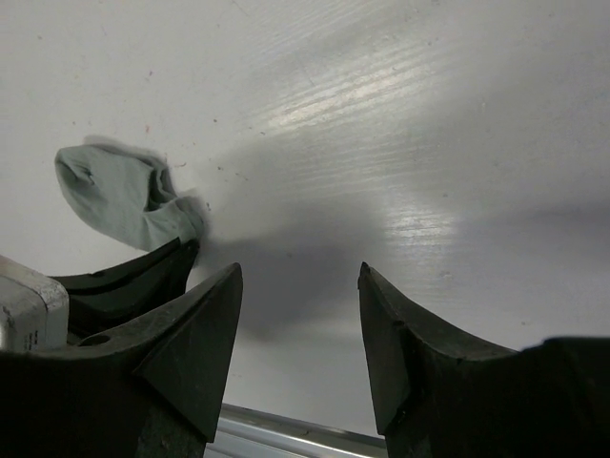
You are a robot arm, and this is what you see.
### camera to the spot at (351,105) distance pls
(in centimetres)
19.7

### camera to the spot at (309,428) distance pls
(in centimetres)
29.5

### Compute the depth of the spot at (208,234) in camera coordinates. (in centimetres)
28.7

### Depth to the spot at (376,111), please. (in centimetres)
19.0

